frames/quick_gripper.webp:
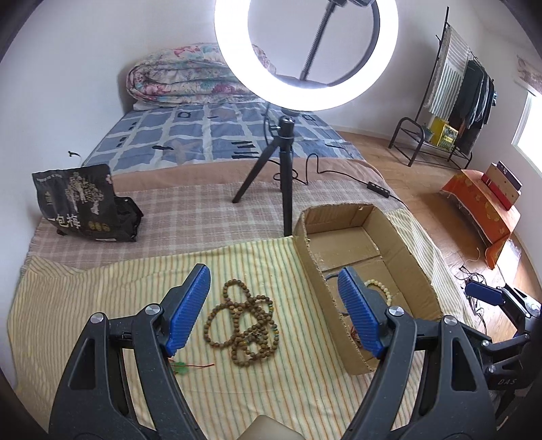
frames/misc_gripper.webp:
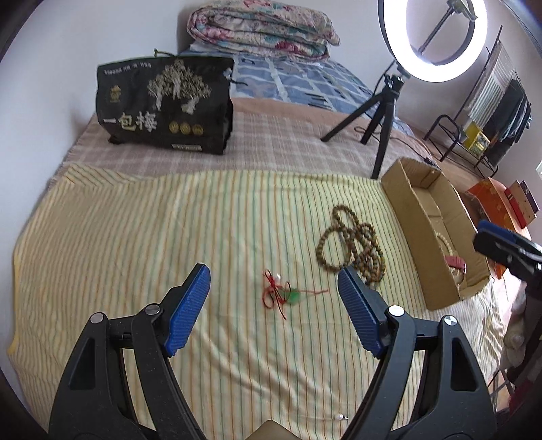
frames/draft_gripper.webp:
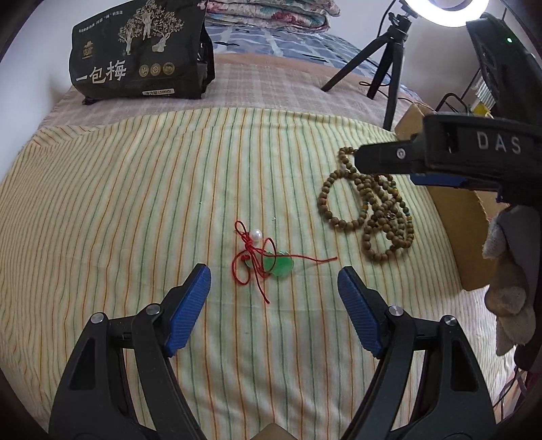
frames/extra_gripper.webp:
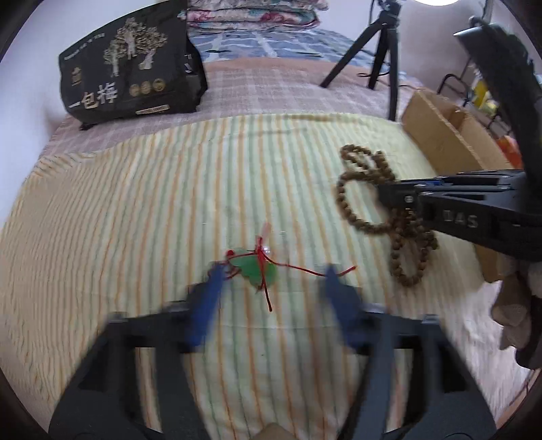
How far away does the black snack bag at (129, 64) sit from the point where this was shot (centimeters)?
15.5
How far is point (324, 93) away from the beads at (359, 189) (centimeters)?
19.2
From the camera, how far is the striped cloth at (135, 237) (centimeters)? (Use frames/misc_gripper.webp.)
19.8
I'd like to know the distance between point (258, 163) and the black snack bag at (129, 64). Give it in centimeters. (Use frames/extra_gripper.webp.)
20.9
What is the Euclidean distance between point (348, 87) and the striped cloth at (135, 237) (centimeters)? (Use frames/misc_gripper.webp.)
97.8
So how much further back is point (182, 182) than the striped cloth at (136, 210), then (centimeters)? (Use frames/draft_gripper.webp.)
2.1
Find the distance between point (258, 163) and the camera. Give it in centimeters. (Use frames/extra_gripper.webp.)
17.6
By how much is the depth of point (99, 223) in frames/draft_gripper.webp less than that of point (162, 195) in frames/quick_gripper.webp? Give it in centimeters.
27.7
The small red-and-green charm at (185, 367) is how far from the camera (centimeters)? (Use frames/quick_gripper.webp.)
18.9
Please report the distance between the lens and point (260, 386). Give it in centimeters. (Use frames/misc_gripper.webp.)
14.6
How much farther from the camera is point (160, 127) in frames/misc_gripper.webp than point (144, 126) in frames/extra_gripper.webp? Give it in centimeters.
5.4
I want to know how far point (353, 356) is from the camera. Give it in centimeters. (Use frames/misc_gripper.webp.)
17.5
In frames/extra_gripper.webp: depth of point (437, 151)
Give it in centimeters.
18.3
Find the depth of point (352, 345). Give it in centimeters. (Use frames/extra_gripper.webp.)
6.4
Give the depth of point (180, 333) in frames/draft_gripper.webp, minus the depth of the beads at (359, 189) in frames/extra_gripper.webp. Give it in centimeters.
-10.0
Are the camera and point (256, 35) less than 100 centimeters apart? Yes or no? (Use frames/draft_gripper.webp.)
Yes.
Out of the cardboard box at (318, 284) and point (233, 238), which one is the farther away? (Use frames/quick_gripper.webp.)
point (233, 238)
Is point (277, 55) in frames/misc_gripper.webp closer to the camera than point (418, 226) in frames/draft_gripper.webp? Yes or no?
No.
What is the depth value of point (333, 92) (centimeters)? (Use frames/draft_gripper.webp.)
30.5
